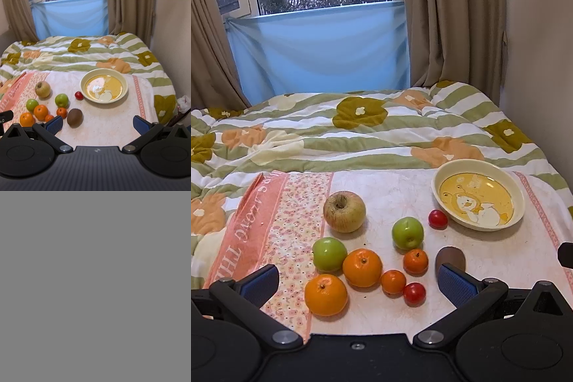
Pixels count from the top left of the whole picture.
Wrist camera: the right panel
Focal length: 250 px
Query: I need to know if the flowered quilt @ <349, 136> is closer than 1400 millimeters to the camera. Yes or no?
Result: yes
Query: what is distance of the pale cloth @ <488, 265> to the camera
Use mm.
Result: It's roughly 375 millimeters from the lens.
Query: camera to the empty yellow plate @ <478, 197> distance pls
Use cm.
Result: It's roughly 48.5 centimeters from the lens.
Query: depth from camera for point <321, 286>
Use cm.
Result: I'd estimate 30.2 centimeters.
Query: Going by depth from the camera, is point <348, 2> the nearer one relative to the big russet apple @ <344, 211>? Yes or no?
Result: no
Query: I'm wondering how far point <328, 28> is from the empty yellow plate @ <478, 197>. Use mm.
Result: 1415 millimeters
